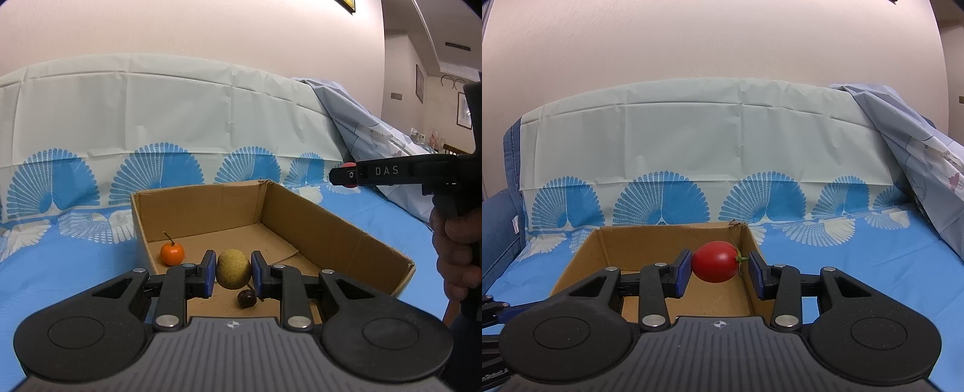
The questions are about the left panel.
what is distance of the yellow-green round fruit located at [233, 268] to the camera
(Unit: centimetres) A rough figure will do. 13 cm
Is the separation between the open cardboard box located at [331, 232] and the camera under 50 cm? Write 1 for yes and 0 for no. 1
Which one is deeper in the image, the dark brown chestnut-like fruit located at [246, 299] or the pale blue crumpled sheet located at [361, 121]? the pale blue crumpled sheet
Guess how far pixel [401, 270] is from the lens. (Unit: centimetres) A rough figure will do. 23 cm
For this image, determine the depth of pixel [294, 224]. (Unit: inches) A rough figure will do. 17 in
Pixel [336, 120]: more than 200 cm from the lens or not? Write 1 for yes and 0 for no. 0
